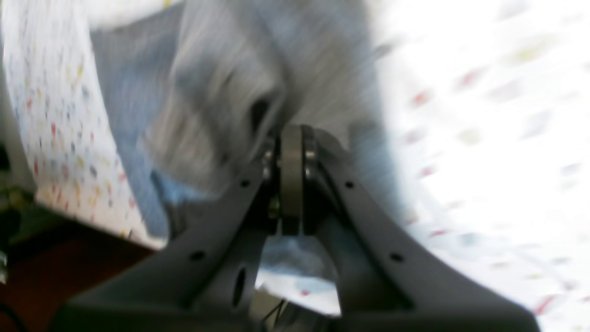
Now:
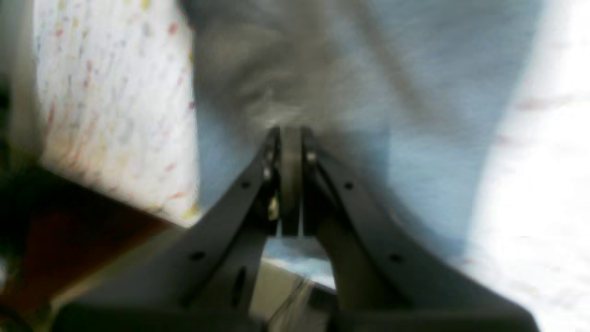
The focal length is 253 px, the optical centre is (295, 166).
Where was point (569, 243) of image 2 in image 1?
[517, 246]
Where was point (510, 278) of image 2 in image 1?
hidden
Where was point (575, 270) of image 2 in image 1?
[533, 275]
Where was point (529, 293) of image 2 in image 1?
hidden
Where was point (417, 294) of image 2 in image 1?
on the gripper
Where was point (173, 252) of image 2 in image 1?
on the gripper
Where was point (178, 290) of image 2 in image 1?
on the gripper
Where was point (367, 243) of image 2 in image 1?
on the gripper
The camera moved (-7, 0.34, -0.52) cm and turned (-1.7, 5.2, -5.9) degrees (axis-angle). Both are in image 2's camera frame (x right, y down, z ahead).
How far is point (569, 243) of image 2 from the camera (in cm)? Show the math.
Match in image 1: (517, 246)
Lens distortion: too large to triangulate
Depth by eye ≈ 16.3 cm
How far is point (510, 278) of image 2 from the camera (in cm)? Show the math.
Match in image 1: hidden, so can't triangulate
Depth by eye ≈ 18.2 cm
